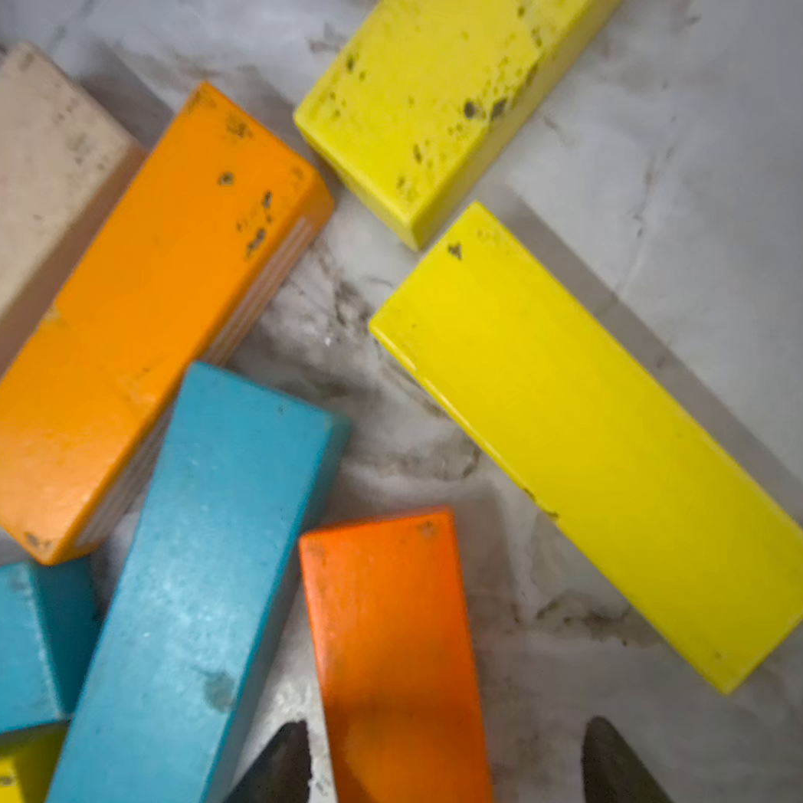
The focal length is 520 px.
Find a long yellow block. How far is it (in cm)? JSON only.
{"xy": [597, 446], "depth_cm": 9.1}
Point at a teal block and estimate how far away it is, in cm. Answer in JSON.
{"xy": [199, 607], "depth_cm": 9.5}
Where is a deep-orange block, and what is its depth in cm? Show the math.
Position in the image: (400, 677)
Edge pixels: (327, 736), (481, 713)
Size in the image = √((481 − 327)² + (736 − 713)²) = 156 px
Physical size ≈ 2.8 cm
Depth = focal length × physical size ÷ size in the image = 520 × 2.8 ÷ 156 = 9.3 cm
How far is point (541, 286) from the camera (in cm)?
9.1
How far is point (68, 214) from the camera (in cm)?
9.5
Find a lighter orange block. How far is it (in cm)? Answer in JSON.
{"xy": [136, 319], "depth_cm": 9.5}
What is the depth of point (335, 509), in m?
0.108
